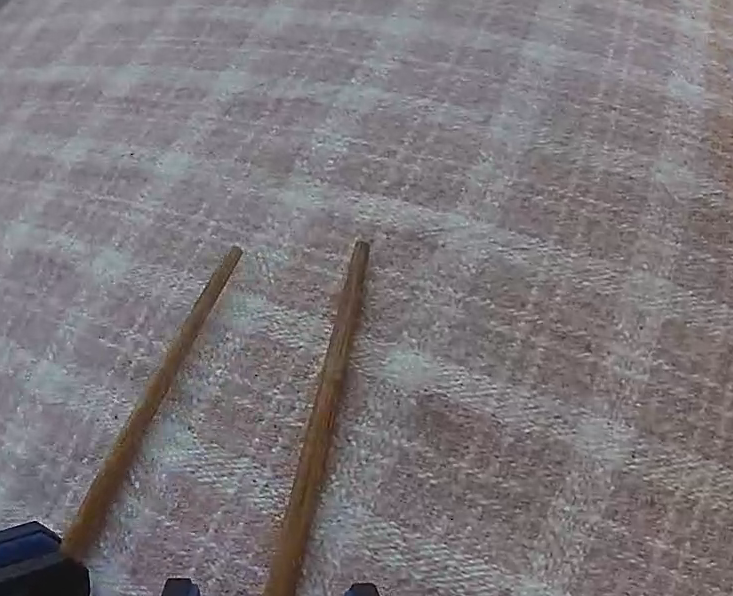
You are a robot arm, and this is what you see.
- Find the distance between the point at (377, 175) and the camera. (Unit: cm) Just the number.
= 17.4
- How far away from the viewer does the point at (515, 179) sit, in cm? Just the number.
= 16.5
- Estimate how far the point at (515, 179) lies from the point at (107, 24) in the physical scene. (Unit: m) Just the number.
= 0.199
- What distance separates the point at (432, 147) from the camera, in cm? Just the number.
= 17.5
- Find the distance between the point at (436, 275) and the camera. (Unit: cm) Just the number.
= 15.5
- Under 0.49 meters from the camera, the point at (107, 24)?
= Yes.
